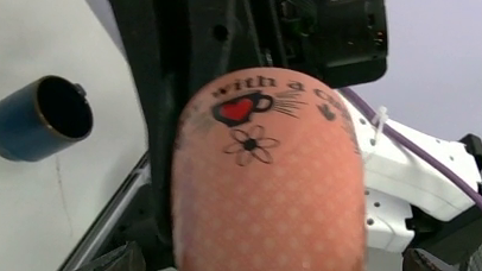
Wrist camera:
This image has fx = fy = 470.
Looking at the gripper, is the dark mug at (42,119) off to its left or its right?
Hmm, left.
How far ahead of the fingertips, along the approach axis, is the dark mug at (42,119)?
Looks like 22.3 centimeters.
does the gripper's pointing line pass within 1.3 centimeters of the pinkish-orange mug at (268,184)
Reply YES or NO.
NO
